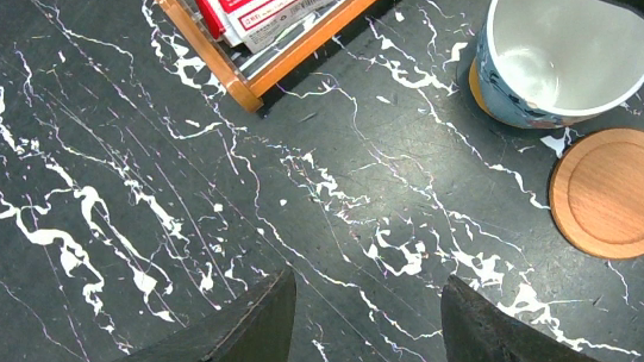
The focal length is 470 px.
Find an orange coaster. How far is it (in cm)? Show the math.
Location: (619, 183)
Opposite edges: (618, 129), (618, 258)
Size in pixels = 258 - 129 = 129 px
Actual size: about 8.8 cm
Distance = focal length * actual size / size in pixels = 470 * 8.8 / 129 = 32.1 cm
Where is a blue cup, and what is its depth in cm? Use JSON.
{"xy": [563, 54], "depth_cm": 29.7}
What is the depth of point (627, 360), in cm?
32.4
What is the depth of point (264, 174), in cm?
33.9
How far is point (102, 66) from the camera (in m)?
0.345
